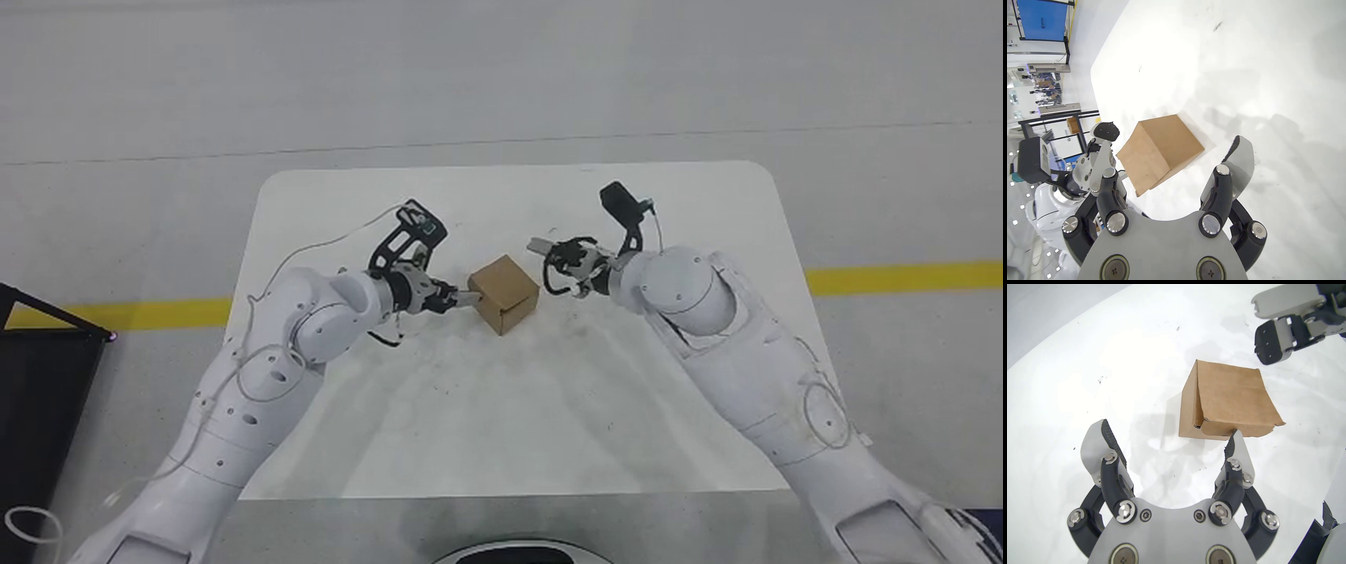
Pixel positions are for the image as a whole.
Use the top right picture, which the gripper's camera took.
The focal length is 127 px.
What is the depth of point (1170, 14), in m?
0.184
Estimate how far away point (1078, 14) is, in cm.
237.4
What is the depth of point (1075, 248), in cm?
5.6
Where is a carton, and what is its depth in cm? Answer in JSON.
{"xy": [1160, 151], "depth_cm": 15.9}
